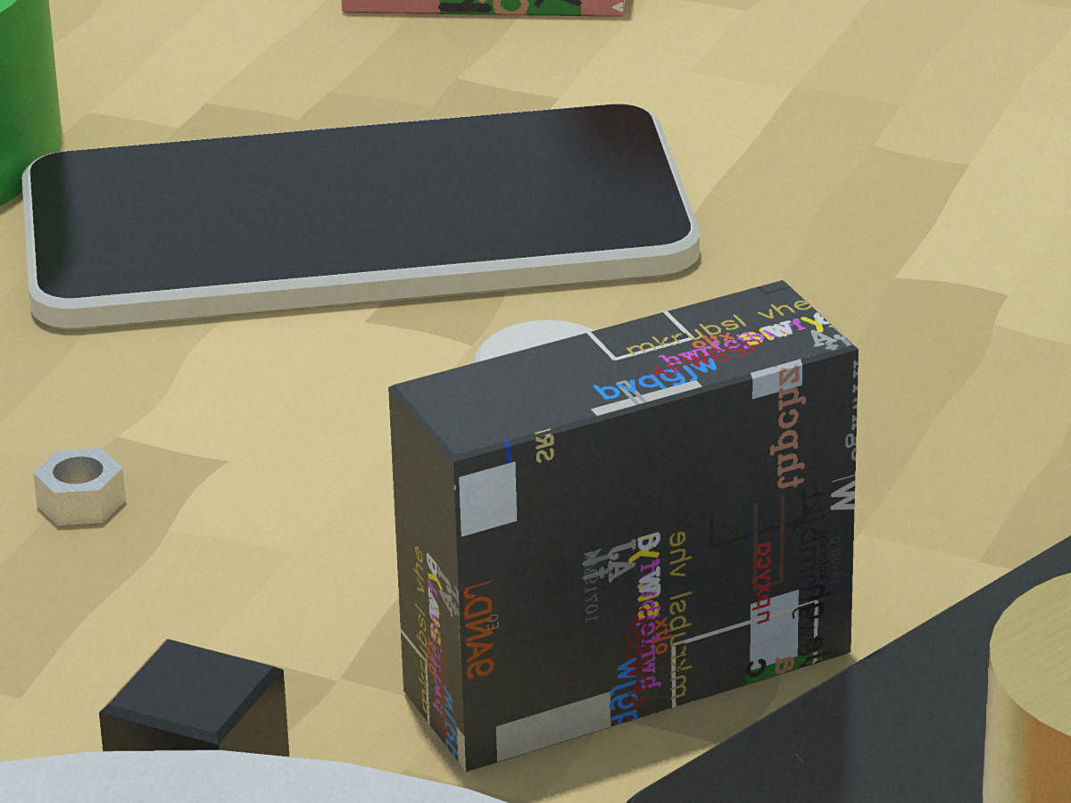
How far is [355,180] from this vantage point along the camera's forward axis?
35.40 inches

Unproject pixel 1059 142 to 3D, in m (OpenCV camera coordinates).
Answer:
(0.126, -0.062, 0.925)

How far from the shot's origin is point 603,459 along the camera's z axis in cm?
69.7

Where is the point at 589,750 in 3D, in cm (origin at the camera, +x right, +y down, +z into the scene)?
(1.0, 6.6, 72.4)

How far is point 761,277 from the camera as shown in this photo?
873 millimetres

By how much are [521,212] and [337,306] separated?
50 mm

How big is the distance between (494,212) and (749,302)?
6.64 inches

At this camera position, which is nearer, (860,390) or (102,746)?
(102,746)

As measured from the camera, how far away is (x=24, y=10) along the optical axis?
89.8 centimetres

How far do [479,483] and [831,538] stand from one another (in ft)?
0.264

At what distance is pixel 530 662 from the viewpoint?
2.337ft

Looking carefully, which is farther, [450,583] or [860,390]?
[860,390]

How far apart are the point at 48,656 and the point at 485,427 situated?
0.117m

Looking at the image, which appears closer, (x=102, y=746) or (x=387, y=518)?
(x=102, y=746)

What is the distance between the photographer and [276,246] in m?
0.873

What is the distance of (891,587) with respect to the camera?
2.518 feet

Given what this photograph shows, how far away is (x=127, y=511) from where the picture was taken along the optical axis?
797mm
